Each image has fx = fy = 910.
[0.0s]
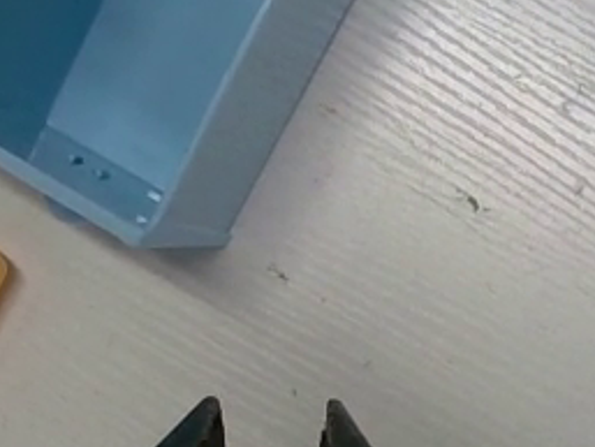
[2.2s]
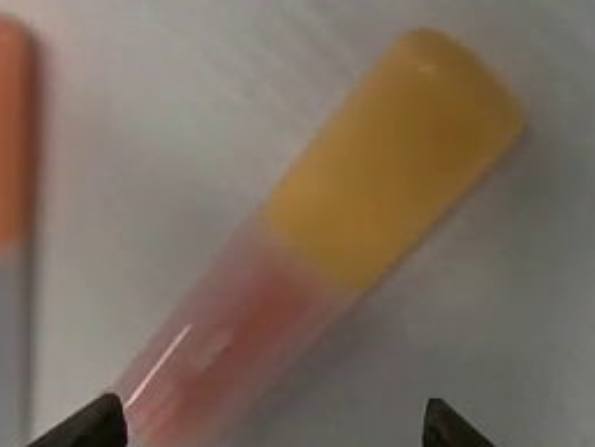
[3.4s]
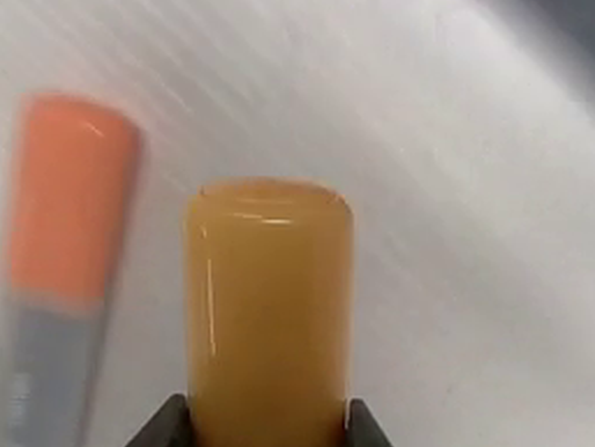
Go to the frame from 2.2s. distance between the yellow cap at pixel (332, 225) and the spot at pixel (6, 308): 7.7 cm.
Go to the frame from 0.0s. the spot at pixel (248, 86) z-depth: 22.5 cm.
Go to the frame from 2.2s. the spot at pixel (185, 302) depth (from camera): 17.0 cm.
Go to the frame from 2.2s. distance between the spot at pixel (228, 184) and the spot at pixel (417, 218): 4.0 cm.
